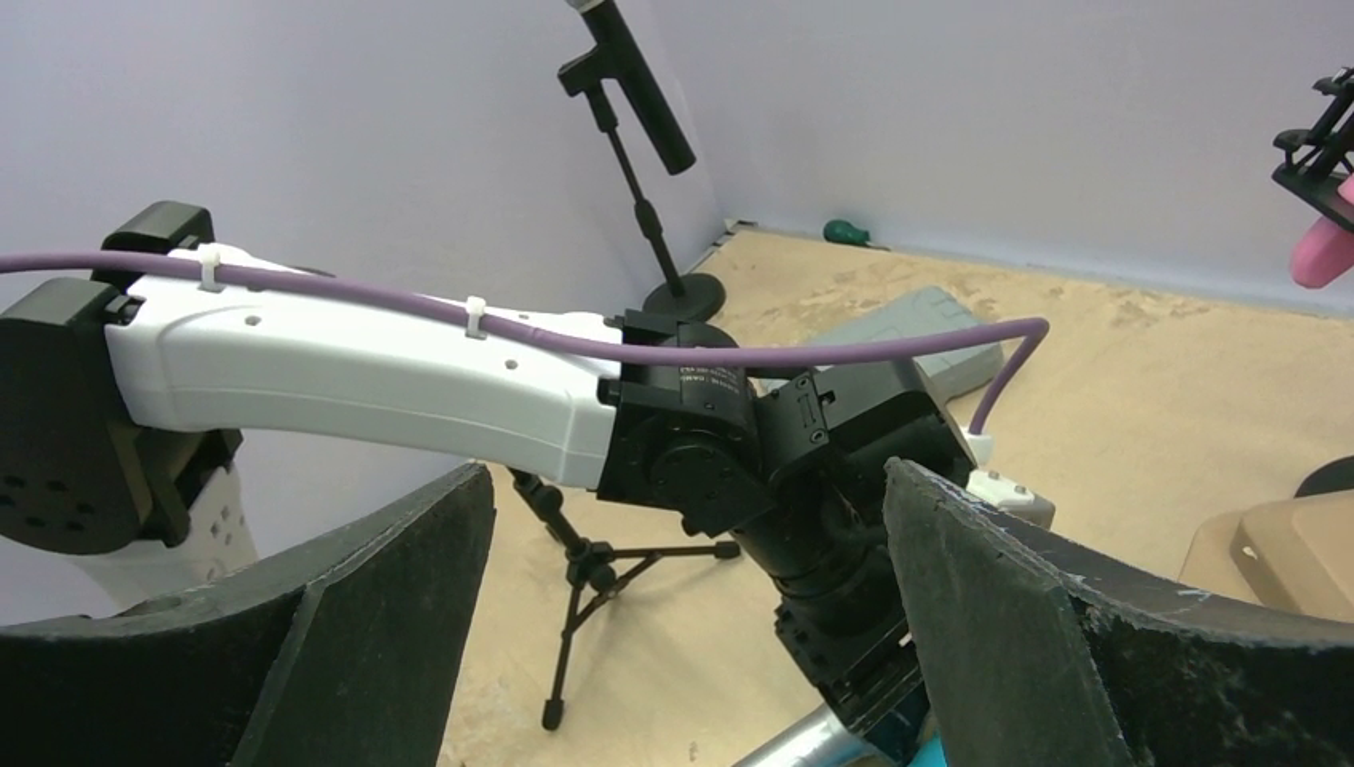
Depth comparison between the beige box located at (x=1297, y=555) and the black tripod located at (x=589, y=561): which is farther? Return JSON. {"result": "black tripod"}
